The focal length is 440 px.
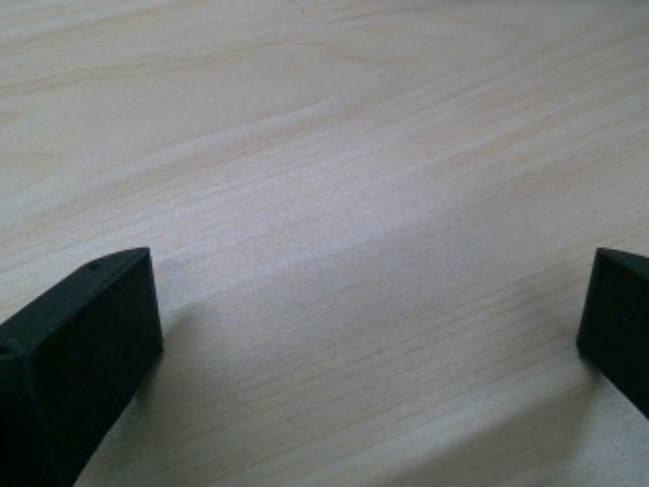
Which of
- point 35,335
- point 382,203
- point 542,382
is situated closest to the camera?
point 35,335

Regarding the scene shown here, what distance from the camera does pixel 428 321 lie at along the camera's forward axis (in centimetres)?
11.1

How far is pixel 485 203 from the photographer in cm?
12.8

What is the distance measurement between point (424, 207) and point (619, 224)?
0.184 ft

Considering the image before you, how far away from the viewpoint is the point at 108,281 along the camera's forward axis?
2.98 inches

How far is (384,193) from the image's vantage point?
0.130 meters

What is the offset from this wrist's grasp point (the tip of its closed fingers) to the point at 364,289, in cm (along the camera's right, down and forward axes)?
(-0.1, 0.4, 0.2)

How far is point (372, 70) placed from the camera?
15.4 cm

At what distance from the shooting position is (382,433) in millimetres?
99

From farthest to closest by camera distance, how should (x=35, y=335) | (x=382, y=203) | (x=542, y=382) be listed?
(x=382, y=203), (x=542, y=382), (x=35, y=335)

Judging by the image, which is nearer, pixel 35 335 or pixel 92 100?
pixel 35 335

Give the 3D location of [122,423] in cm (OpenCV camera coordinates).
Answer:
(-4.5, 4.0, 9.9)

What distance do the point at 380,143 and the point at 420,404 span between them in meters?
0.079

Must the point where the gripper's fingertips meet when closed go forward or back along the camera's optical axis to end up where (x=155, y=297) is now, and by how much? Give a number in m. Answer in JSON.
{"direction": "back", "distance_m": 0.023}

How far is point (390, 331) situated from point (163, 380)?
0.056 metres

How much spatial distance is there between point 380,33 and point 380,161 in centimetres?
6.0

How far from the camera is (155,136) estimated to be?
5.48 inches

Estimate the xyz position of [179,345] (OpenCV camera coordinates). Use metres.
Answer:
(-0.036, 0.025, 0.108)

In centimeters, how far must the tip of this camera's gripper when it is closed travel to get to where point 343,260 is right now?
0.9

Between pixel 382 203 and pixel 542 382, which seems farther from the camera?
pixel 382 203

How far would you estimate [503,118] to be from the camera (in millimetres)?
144

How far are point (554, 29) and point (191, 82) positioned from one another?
137 mm

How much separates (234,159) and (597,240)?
10.8 centimetres

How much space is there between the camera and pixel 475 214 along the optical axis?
4.98 inches

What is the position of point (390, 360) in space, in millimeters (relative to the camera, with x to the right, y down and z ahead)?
(16, 28, 107)

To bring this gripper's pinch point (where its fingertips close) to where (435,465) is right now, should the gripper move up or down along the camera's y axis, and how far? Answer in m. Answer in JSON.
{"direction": "down", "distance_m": 0.041}

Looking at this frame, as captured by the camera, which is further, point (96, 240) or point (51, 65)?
point (51, 65)
